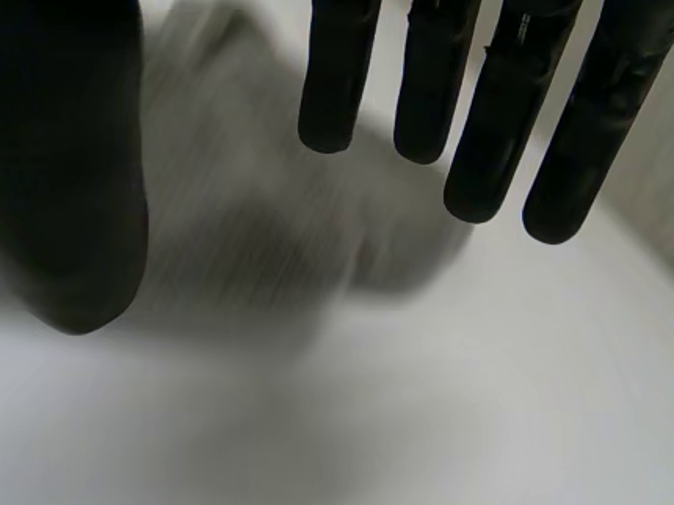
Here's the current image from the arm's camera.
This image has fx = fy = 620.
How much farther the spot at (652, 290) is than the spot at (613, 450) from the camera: 20.1 cm.
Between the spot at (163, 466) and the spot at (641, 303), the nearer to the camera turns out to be the spot at (163, 466).
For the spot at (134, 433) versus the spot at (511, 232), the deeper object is the spot at (511, 232).
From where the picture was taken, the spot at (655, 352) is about 50.6 cm away.
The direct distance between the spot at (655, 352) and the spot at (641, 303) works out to 6.5 cm.
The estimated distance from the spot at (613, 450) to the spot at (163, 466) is 29.0 cm.
